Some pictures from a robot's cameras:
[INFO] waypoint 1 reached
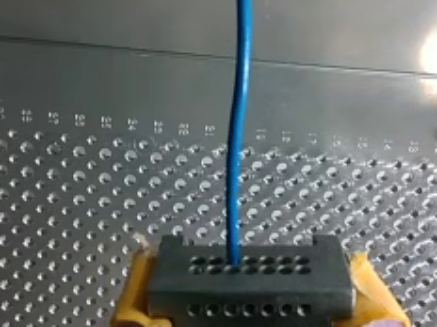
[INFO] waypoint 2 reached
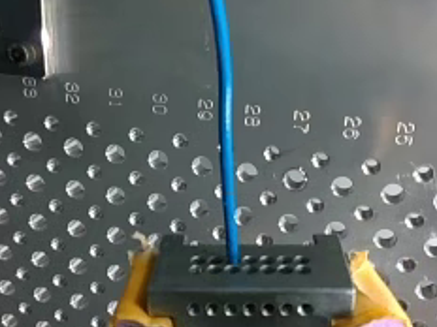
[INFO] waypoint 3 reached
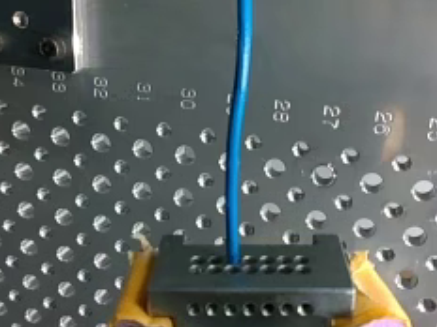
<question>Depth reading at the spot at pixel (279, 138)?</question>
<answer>9.2 inches</answer>
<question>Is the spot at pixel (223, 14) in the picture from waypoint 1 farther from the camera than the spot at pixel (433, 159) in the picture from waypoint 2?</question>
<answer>Yes</answer>
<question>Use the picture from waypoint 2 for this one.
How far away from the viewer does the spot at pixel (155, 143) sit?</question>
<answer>9.7 inches</answer>
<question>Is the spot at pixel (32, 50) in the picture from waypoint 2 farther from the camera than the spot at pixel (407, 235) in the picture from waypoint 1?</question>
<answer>No</answer>
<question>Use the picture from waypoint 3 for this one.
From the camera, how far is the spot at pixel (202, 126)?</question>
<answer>9.5 inches</answer>
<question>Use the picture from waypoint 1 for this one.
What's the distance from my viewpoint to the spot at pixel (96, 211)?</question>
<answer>18.3 inches</answer>
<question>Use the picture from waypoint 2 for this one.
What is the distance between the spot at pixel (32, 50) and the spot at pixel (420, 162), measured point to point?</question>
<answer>6.5 inches</answer>
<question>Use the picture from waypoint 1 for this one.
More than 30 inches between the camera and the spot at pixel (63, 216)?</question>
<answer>No</answer>
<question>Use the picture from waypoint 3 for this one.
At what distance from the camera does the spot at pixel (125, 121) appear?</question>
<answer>10.0 inches</answer>
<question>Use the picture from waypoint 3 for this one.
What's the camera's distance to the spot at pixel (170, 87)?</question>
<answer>9.5 inches</answer>
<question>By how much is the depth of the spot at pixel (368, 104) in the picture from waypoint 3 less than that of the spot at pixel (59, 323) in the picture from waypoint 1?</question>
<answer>10.6 inches</answer>
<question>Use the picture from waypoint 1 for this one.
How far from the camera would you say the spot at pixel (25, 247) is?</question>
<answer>18.5 inches</answer>
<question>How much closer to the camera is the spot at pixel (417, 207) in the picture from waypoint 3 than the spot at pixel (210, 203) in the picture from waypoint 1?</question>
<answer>9.1 inches</answer>
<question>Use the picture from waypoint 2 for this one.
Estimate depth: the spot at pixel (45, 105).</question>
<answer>10.0 inches</answer>
